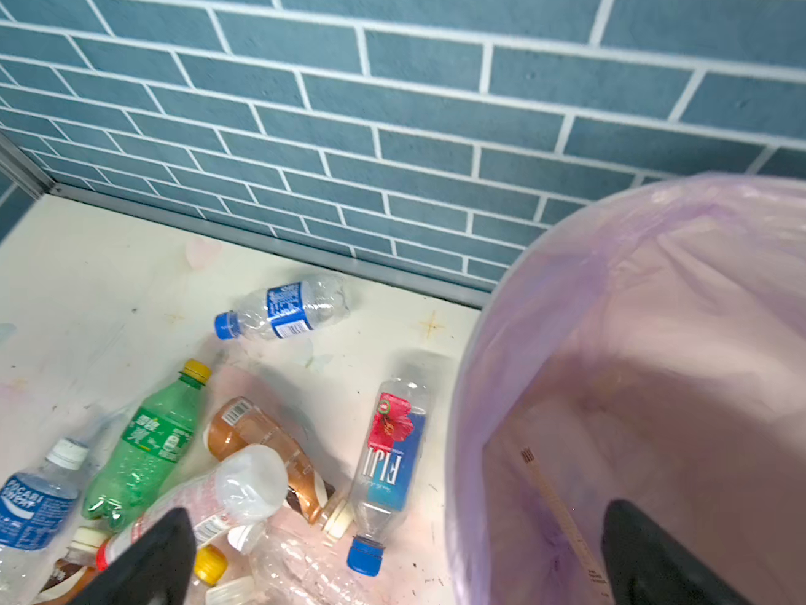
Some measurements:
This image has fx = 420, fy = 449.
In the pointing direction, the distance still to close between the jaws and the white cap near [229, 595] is 15.3 cm.
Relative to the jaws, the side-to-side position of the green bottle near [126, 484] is 25.5 cm left.
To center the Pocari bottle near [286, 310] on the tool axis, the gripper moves 11.5 cm left and 14.4 cm down.
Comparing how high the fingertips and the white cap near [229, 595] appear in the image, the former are higher.
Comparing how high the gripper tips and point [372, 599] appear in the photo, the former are higher.
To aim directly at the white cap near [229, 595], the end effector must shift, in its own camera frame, down.
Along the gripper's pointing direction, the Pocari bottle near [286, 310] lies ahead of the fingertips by 34.6 cm.
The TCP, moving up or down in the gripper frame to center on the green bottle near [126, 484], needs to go 25.2 cm down.
